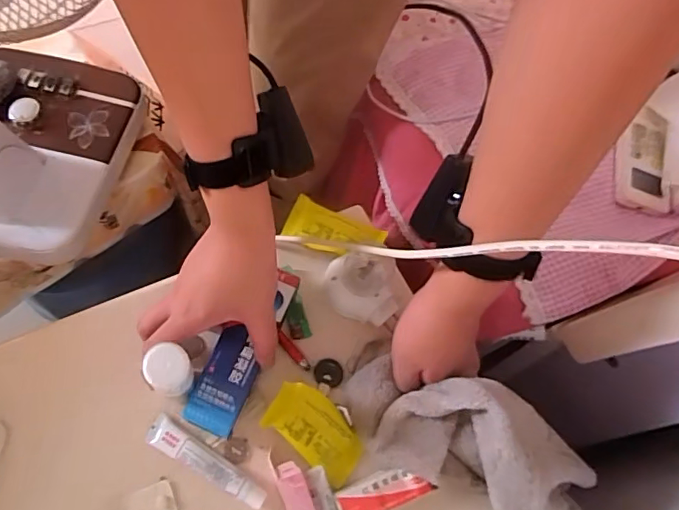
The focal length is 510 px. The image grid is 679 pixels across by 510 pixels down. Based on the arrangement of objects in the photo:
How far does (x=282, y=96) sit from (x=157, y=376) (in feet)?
0.755

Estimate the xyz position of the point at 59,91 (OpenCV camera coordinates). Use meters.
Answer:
(-0.360, -0.210, 0.604)

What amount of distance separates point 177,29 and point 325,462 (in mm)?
359

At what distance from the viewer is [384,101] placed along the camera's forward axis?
595 millimetres

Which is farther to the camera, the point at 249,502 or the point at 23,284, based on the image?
the point at 23,284

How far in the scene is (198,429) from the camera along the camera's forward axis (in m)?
0.443

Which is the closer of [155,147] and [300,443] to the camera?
[300,443]

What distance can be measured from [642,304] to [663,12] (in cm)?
28.1

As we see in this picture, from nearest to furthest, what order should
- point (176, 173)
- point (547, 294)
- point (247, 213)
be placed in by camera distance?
point (247, 213) < point (547, 294) < point (176, 173)

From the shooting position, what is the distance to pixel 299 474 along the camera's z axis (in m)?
0.429

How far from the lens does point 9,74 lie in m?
0.587

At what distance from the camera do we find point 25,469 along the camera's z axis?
1.376 ft

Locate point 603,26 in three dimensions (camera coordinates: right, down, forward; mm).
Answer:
(111, -98, 234)

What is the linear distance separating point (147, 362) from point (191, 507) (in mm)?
168

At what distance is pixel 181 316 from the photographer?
0.406 m

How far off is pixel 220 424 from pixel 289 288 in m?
0.136

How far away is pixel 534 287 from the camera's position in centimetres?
51.1

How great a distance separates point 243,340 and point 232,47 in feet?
0.830

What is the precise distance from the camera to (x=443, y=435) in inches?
16.69

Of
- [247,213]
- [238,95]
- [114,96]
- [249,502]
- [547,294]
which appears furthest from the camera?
[114,96]

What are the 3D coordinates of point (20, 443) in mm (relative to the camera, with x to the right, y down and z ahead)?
(-290, 171, 425)

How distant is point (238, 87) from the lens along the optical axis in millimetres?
335

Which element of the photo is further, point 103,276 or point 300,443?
point 103,276
